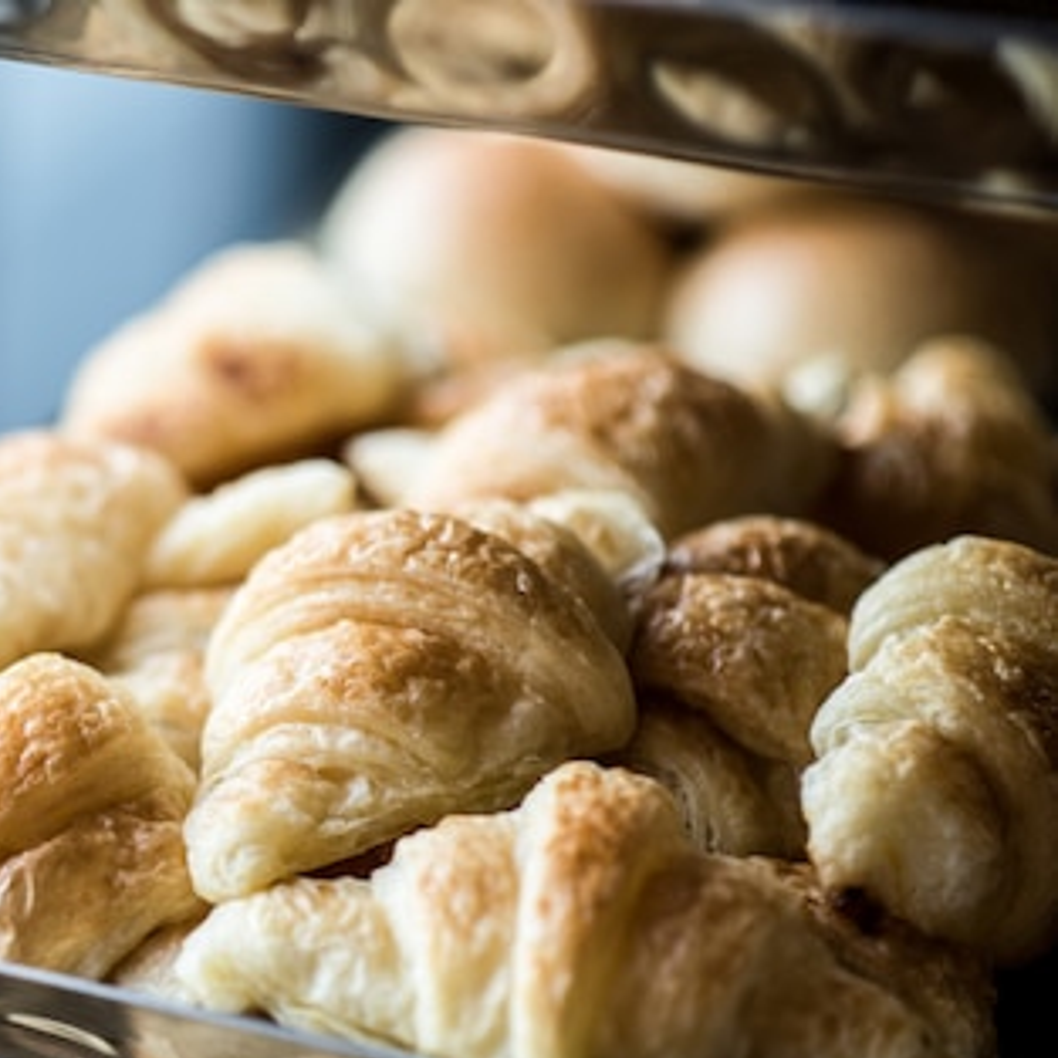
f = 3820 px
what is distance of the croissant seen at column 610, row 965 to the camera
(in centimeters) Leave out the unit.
44.9

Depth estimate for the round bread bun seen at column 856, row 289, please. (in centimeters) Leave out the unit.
73.9

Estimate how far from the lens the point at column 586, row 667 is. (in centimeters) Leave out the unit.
47.9

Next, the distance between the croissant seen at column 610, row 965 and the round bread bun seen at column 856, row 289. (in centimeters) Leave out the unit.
32.4

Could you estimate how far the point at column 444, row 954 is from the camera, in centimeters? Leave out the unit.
45.3

